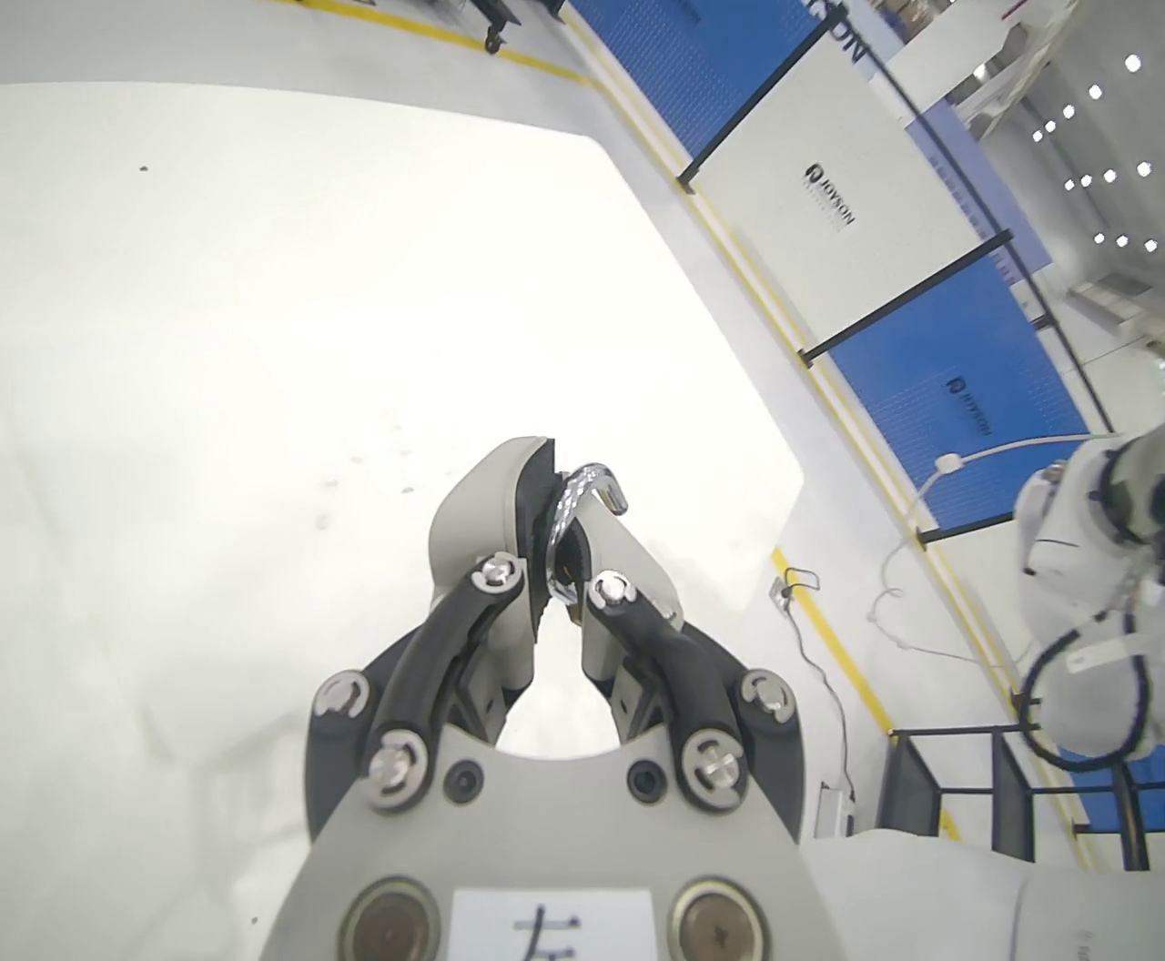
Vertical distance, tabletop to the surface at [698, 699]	20.8 cm
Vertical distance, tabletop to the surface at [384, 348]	0.0 cm
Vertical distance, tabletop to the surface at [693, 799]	21.1 cm
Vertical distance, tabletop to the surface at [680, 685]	20.5 cm
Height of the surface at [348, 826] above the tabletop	18.6 cm
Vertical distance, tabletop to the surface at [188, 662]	0.0 cm
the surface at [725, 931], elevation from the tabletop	21.8 cm
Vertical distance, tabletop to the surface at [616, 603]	19.2 cm
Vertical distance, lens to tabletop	25.6 cm
